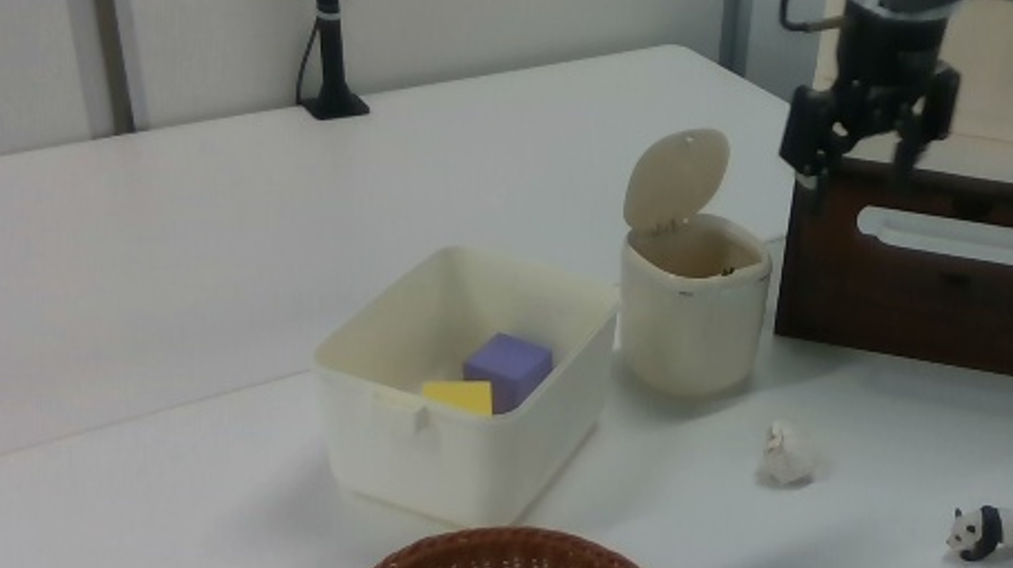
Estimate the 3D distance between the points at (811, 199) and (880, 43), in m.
0.138
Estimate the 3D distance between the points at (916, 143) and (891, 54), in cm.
11.6
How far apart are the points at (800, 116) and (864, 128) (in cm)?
5.2
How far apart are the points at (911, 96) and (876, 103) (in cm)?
3.8
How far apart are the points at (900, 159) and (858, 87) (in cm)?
10.7
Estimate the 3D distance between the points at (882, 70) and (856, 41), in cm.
2.8
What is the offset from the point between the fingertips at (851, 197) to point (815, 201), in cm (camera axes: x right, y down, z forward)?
-3.1, 0.8, -3.6
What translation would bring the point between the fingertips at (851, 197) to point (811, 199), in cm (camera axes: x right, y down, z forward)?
-3.4, 0.6, -3.4
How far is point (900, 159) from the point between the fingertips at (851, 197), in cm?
4.9
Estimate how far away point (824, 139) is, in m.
1.011
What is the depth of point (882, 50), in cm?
95.0
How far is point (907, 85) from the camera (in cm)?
96.8
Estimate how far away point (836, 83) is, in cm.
98.9
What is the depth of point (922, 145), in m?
1.057
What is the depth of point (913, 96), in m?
1.018
